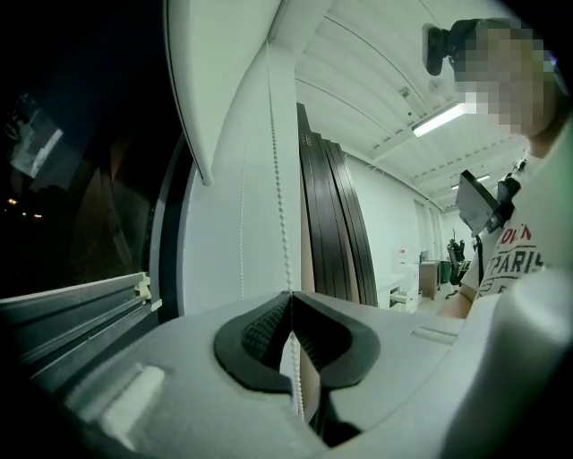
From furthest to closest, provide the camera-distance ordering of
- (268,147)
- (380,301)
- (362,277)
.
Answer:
1. (380,301)
2. (362,277)
3. (268,147)

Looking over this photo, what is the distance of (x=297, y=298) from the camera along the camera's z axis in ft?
0.302

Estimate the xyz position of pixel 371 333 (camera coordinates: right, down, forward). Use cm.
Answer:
(3.8, 4.8, 4.6)

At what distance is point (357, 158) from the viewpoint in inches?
82.44

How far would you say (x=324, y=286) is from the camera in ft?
1.205

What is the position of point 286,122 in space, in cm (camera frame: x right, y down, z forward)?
(-0.4, -32.0, 35.0)

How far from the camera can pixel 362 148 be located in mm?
1953

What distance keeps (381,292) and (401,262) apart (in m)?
1.070

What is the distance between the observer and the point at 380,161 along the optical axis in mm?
2090

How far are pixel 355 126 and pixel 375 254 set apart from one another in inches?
75.21

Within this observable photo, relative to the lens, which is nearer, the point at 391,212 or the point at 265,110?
the point at 265,110

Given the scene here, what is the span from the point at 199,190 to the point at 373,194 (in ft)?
8.241

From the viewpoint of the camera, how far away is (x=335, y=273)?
0.490 metres

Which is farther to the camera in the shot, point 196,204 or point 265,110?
point 265,110

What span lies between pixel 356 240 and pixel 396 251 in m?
2.033

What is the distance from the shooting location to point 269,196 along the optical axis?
291 mm

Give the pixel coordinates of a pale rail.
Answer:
[72,305]

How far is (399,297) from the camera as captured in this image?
3.854 feet

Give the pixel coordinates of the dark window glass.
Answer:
[81,179]
